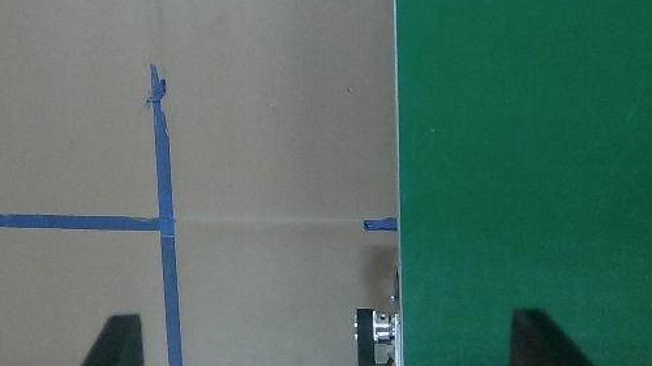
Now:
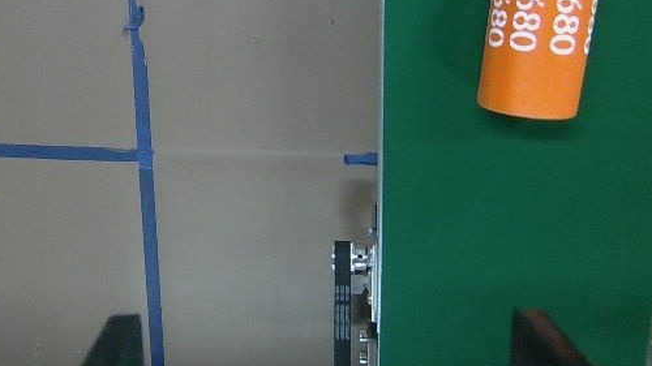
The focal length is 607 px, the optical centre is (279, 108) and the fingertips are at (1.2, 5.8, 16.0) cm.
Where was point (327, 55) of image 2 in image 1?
[344, 122]
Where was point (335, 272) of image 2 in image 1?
[358, 342]
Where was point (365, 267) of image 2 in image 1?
[388, 336]
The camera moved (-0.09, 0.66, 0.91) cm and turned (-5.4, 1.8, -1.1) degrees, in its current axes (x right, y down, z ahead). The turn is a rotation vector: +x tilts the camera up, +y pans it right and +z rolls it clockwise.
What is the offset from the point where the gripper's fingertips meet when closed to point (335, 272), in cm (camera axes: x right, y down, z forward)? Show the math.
Match in image 1: (358, 342)
Lens distortion: small
Without the rotation = (358, 342) rotated by (5.4, -1.8, 1.1) degrees = (333, 279)
Parallax in y = 279 - 272 = 7 px, too small to triangulate
Depth by eye ≈ 37.2 cm
Right of the camera = (x - centre x) * depth / focal length = (335 - 279) * 37.2 / 607 = 3.4 cm
Down from the camera = (y - centre y) * depth / focal length = (272 - 108) * 37.2 / 607 = 10.1 cm
From the fingertips = (right, down, depth) - fingertips = (3.4, 10.1, 37.2) - (1.2, 5.8, 16.0) = (2.2, 4.3, 21.2) cm
Between the fingers? no
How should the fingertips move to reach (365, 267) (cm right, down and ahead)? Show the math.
Match in image 1: (388, 336)
Lens distortion: small
Without the rotation = (388, 336) rotated by (5.4, -1.8, 1.1) degrees = (362, 274)
Parallax in y = 274 - 267 = 7 px, too small to triangulate
Depth by eye ≈ 36.2 cm
Right of the camera = (x - centre x) * depth / focal length = (365 - 279) * 36.2 / 607 = 5.1 cm
Down from the camera = (y - centre y) * depth / focal length = (267 - 108) * 36.2 / 607 = 9.5 cm
From the fingertips = (right, down, depth) - fingertips = (5.1, 9.5, 36.2) - (1.2, 5.8, 16.0) = (3.9, 3.7, 20.2) cm
Between the fingers? no
